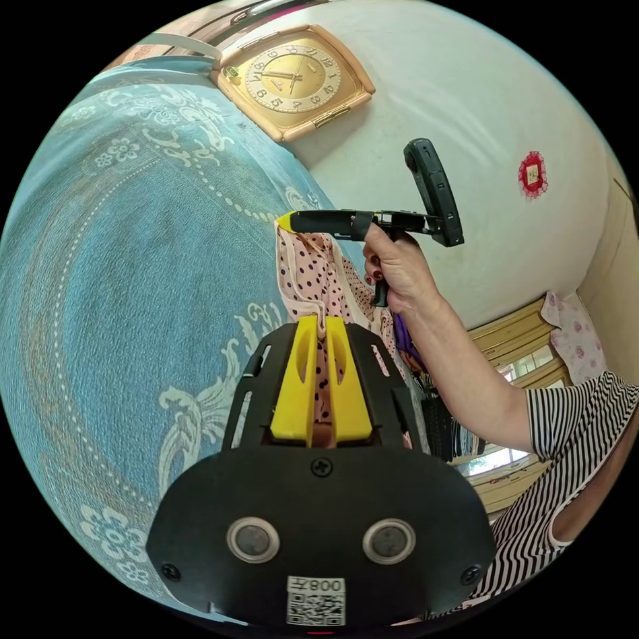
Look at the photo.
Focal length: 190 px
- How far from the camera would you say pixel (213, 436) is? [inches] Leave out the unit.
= 3.8
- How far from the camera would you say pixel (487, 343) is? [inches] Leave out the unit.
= 57.3
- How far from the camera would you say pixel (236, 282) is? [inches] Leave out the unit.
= 6.5
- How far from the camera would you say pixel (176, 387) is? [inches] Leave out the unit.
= 3.5
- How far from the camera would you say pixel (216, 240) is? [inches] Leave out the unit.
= 6.2
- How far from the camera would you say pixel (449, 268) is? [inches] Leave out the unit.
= 39.3
